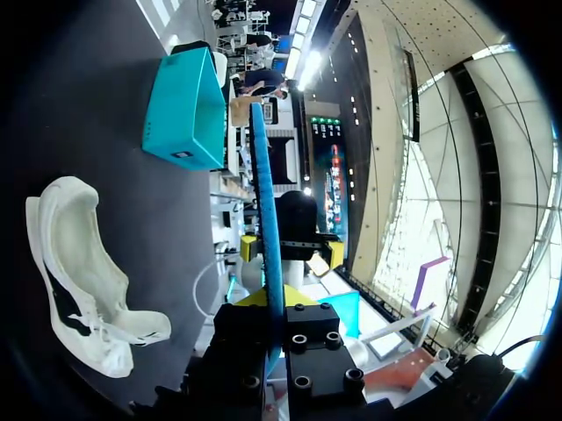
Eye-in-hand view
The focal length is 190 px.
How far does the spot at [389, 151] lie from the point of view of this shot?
~198.4 in
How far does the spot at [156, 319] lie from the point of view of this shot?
~5.6 in
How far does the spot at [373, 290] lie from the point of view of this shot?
~209.1 in
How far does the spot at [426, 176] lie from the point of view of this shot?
~157.2 in
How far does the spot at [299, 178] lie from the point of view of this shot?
~261.8 in
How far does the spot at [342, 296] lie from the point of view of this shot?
~54.8 in
